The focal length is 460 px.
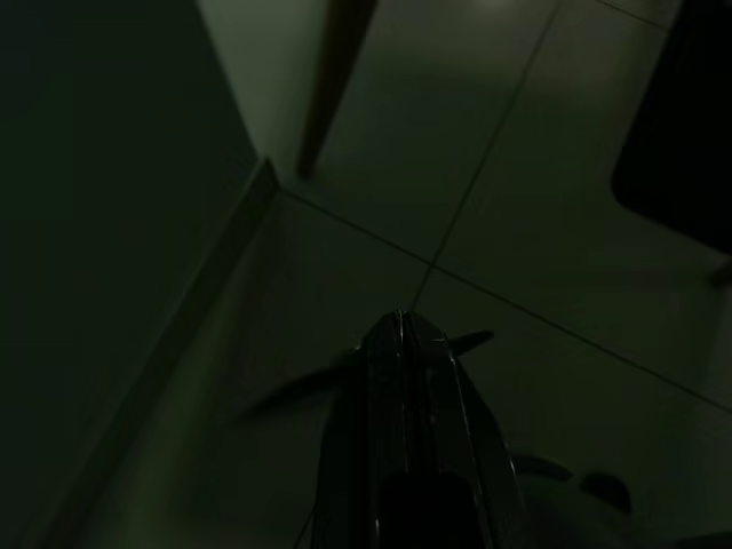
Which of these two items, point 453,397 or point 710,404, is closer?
point 453,397

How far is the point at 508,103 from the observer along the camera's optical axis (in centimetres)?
79.7

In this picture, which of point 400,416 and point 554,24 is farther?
point 554,24

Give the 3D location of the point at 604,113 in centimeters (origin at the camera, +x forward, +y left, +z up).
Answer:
(79.8, -42.3, 28.6)

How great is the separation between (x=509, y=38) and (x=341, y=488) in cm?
93.0

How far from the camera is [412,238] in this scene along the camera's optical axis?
720 mm

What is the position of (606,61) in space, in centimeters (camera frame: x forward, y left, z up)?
(82.0, -43.9, 39.1)

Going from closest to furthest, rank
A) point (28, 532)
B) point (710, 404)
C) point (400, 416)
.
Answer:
point (400, 416) < point (28, 532) < point (710, 404)

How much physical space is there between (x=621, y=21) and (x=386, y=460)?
1.037 m

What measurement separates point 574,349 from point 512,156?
33.6 centimetres

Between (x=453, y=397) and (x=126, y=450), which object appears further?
(x=126, y=450)

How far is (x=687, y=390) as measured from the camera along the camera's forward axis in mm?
676

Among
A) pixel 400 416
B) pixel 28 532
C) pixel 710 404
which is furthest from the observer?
pixel 710 404

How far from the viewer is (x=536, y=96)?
80.2 centimetres

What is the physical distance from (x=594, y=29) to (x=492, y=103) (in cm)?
25.8

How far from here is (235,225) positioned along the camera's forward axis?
2.094 feet

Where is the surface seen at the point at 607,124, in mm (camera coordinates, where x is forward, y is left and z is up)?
(794, -427, 266)

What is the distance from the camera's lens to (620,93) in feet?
2.650

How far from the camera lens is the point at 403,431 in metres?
0.071

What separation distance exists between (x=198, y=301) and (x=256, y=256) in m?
0.114

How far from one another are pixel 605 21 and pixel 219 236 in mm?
807

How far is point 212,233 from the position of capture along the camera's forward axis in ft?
1.931

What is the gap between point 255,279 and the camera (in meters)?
0.690
